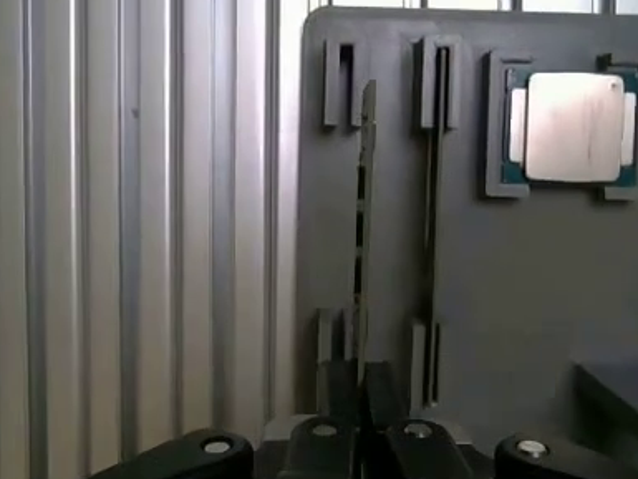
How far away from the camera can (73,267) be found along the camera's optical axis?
10.80 inches

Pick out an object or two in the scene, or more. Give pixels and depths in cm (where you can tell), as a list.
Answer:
- desk [73, 203]: 27.2 cm
- grey holder [519, 285]: 27.1 cm
- ram [362, 203]

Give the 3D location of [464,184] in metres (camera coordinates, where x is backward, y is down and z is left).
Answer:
(-0.265, -0.022, -0.059)

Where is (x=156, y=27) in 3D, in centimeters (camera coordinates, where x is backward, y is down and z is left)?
(-26.5, -8.9, 6.8)

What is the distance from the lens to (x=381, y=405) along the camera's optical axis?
0.423 feet

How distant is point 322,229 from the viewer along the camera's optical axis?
0.269 metres

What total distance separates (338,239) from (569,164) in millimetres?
94

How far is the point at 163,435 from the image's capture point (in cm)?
28.2

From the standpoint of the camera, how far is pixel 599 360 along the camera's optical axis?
0.276 metres

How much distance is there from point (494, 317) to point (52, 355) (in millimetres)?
186

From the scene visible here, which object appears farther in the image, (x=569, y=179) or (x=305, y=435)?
(x=569, y=179)

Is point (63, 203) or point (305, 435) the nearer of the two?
point (305, 435)

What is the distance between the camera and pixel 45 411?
28.1 cm

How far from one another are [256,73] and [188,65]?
0.029m

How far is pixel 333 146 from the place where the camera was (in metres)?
0.265

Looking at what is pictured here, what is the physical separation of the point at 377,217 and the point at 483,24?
0.089 metres

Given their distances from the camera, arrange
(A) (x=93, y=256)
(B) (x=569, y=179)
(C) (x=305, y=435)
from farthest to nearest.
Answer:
(A) (x=93, y=256), (B) (x=569, y=179), (C) (x=305, y=435)

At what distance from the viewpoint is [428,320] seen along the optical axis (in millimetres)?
264
